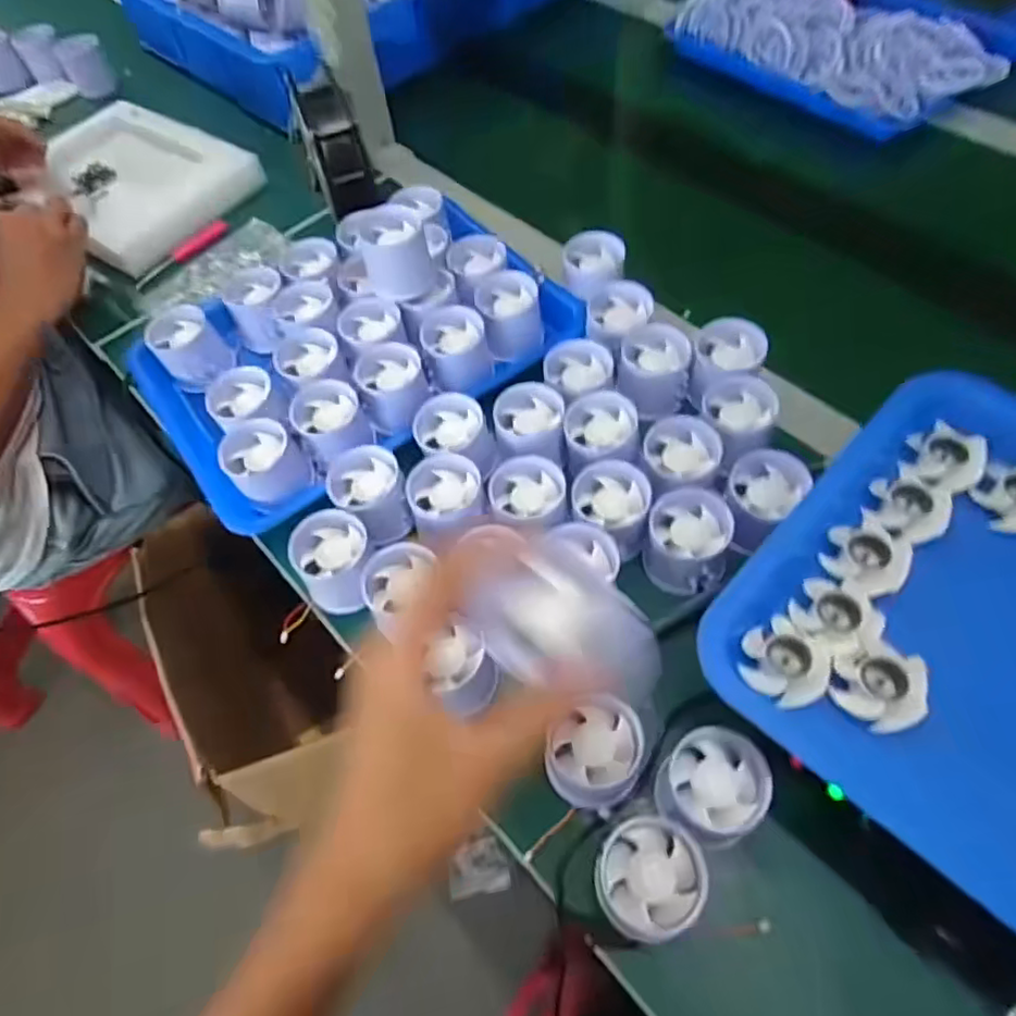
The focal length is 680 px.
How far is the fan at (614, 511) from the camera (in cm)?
46.4
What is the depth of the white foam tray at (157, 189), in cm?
74.2
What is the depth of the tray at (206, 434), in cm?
56.0
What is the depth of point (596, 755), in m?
0.365
